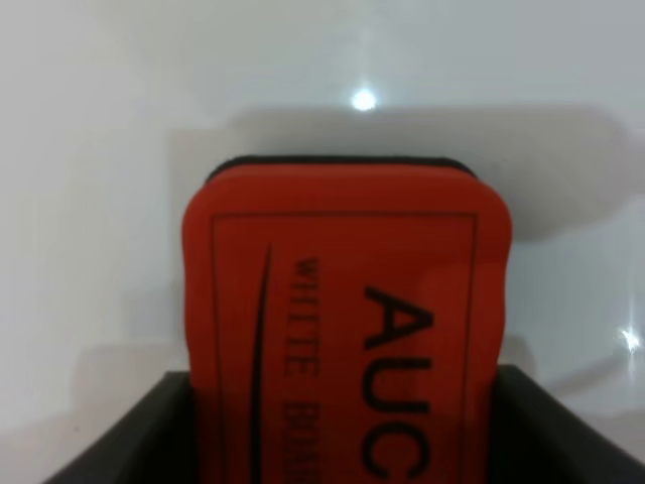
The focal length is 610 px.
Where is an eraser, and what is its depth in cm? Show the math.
Location: (347, 324)
Opposite edges: (185, 322), (504, 322)
Apparent size = 504 - 185 = 319 px
Actual size ≈ 5.6 cm
Distance from the camera = focal length * actual size / apparent size = 610 * 5.6 / 319 = 10.7 cm
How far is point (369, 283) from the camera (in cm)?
10.7
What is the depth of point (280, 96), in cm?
14.1
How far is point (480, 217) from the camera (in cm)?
10.5
